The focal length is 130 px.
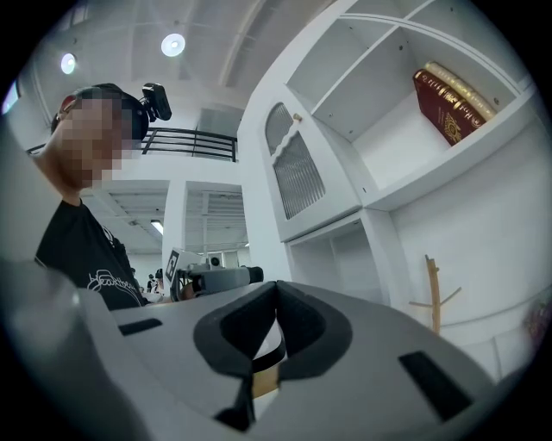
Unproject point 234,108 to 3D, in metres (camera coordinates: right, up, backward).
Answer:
(-1.060, 2.829, -2.662)

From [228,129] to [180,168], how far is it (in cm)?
251.3

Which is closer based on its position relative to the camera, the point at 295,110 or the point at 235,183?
the point at 295,110

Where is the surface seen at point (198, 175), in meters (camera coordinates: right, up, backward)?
(-1.051, 0.593, -1.588)

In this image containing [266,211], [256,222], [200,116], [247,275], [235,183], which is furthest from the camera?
[200,116]

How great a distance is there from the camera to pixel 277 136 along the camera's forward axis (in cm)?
50.5

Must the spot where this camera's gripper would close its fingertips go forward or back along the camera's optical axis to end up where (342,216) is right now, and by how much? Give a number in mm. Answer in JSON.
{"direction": "forward", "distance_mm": 159}

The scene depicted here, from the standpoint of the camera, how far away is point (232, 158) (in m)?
2.149

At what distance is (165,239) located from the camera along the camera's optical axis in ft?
3.643

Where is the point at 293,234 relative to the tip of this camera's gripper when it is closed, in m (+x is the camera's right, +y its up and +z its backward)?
(0.062, 0.003, -0.290)

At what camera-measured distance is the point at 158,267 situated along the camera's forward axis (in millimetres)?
3319

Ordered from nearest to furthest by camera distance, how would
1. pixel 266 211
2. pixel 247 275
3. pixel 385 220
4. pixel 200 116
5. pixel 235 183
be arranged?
pixel 247 275 → pixel 385 220 → pixel 266 211 → pixel 235 183 → pixel 200 116

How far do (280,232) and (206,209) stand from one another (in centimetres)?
242.6

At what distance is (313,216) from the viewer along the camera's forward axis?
327 mm

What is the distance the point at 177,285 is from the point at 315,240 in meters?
0.397

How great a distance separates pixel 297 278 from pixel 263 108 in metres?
1.680

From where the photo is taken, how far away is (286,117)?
0.449 m

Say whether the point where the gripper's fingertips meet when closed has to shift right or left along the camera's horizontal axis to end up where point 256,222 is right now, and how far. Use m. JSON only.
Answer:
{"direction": "left", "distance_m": 0.195}

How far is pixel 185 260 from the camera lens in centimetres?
18.2

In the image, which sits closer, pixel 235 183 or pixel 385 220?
pixel 385 220

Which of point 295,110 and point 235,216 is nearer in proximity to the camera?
point 295,110

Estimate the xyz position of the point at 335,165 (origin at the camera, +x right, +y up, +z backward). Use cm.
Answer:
(13.5, 11.8, -26.4)

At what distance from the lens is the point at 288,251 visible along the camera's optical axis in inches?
17.44

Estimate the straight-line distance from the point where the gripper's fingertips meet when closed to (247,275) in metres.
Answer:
0.049

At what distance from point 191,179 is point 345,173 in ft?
6.001

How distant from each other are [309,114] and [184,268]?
485 millimetres

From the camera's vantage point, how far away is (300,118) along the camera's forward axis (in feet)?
1.130
